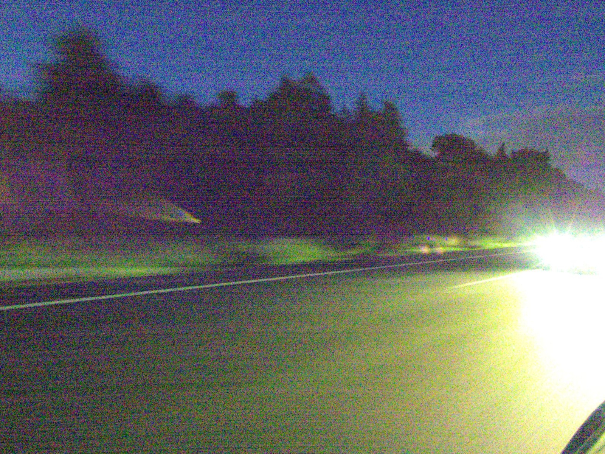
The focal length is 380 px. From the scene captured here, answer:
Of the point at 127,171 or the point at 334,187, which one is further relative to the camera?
the point at 334,187

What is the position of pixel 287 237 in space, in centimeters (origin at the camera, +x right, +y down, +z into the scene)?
(-75, 52, 1940)

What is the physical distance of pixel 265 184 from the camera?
21.9 m

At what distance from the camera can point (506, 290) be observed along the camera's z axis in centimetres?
857

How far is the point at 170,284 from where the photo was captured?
370 inches

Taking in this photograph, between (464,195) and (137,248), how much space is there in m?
33.3

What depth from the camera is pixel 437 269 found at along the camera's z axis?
509 inches

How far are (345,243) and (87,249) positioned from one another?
12.4m

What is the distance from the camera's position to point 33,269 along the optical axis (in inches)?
386

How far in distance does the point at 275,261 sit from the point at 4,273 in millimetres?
8074

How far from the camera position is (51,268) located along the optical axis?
1029 centimetres

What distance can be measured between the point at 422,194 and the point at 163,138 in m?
22.0

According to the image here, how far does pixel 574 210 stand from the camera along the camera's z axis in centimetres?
6408

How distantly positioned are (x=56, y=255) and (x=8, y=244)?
1.21 metres

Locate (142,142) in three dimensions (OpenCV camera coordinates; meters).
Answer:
(-9.10, -4.64, 21.43)

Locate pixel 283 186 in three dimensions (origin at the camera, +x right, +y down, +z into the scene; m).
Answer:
(-1.05, -2.23, 21.34)

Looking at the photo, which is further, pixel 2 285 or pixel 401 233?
pixel 401 233

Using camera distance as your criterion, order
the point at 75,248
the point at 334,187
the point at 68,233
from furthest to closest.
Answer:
the point at 334,187, the point at 68,233, the point at 75,248

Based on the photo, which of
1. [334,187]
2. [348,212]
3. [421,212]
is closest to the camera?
[348,212]

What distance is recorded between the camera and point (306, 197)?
22639mm

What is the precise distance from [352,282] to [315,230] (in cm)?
1169

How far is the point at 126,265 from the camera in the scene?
471 inches
